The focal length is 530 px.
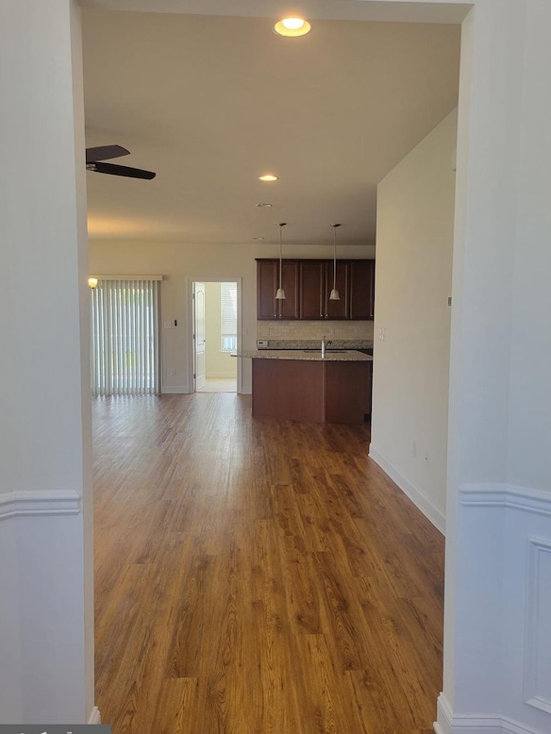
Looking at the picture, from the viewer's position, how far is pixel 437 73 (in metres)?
2.75

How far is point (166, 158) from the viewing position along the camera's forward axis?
436cm

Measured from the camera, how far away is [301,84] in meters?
2.90

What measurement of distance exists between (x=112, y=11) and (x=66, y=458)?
188 cm

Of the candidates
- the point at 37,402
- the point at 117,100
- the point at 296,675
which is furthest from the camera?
the point at 117,100

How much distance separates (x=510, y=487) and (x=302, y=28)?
206cm

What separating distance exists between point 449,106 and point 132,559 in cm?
332

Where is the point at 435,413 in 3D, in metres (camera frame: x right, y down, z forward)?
(1.10, 0.32, 3.61)

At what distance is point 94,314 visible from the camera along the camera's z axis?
9.32 metres

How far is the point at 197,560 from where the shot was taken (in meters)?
3.10

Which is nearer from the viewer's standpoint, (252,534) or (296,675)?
(296,675)

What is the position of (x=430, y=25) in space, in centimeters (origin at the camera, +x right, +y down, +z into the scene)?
(68, -149, 230)

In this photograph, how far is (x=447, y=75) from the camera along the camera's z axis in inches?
110

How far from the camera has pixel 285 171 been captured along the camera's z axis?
15.2 ft

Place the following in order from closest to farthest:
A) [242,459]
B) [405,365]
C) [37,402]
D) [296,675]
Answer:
1. [37,402]
2. [296,675]
3. [405,365]
4. [242,459]

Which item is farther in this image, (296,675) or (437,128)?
(437,128)

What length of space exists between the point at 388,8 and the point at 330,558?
8.88 feet

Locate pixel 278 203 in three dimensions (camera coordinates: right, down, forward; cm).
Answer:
(4, -185, 598)

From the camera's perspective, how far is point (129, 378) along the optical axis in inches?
375

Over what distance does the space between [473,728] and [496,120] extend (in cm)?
196

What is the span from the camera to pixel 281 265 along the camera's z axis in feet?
29.4

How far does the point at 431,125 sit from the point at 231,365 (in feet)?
29.9

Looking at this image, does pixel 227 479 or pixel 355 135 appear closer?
pixel 355 135
